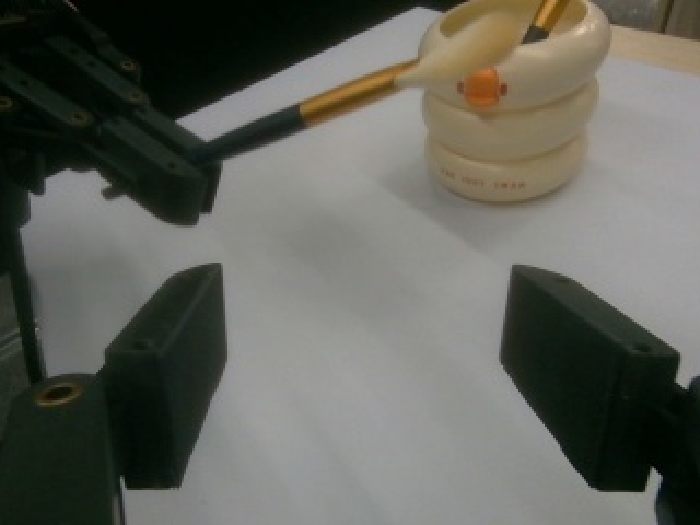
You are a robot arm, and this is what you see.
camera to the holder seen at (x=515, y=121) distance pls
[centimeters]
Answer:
26.2 centimeters
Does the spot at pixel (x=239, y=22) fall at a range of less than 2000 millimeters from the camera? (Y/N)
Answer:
Y
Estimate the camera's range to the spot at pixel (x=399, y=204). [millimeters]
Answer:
325 millimeters
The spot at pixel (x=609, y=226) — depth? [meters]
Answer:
0.282 meters
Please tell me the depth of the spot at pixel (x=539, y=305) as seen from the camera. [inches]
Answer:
3.6 inches
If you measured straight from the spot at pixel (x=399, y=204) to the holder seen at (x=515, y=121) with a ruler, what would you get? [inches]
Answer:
3.6 inches
